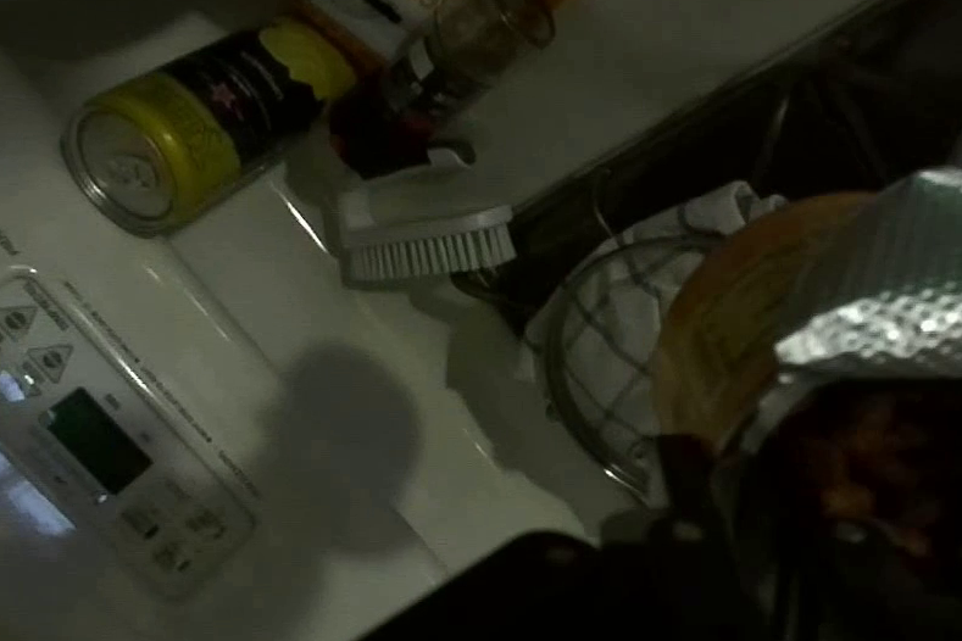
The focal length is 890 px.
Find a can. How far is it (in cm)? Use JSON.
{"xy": [184, 131], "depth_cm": 36.9}
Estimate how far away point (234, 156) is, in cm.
39.1
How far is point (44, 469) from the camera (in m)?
0.368
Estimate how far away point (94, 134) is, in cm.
36.9
